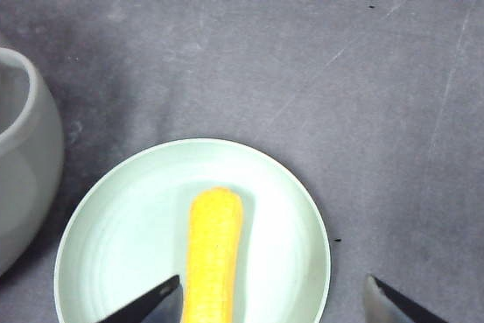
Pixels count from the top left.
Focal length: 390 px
Is the plate near (119, 246) less than 100 millimetres from where the fingers end?
A: Yes B: No
-> B: No
how far from the corn near (213, 280) are the gripper tips right now
A: 68 millimetres B: 313 millimetres C: 671 millimetres D: 146 millimetres
-> D: 146 millimetres
